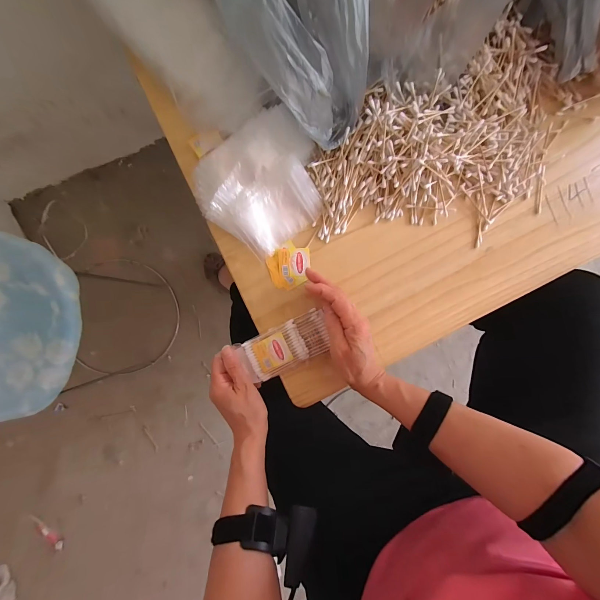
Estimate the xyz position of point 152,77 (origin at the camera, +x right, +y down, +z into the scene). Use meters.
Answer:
(-0.190, -0.286, 0.371)

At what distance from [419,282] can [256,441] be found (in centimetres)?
30.1

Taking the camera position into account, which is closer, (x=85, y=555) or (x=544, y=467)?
(x=544, y=467)

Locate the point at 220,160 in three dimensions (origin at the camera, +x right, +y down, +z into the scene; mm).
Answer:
(-100, -176, 364)

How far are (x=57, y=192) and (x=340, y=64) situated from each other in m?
0.888

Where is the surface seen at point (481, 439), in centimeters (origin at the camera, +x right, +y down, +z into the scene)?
(17.0, 13.0, 27.0)

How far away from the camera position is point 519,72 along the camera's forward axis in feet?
1.302

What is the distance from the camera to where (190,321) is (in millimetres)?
867

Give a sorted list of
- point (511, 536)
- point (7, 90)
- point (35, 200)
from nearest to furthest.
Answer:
point (511, 536) → point (7, 90) → point (35, 200)

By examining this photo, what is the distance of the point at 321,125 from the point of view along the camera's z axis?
32.6cm

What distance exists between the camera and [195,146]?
37.9 centimetres

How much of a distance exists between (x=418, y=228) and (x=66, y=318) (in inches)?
21.83

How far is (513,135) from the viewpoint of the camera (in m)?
0.404

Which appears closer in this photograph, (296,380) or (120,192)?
(296,380)

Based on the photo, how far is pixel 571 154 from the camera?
0.421m

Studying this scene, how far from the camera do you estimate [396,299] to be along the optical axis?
1.335 ft

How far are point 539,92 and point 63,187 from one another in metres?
1.095

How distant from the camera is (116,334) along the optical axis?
0.823m

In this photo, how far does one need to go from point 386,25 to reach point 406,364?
79.9cm

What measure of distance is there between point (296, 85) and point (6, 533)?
1.275 meters

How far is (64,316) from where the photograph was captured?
452 millimetres

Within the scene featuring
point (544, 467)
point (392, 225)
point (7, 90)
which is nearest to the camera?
point (544, 467)

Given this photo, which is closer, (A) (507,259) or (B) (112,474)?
(A) (507,259)
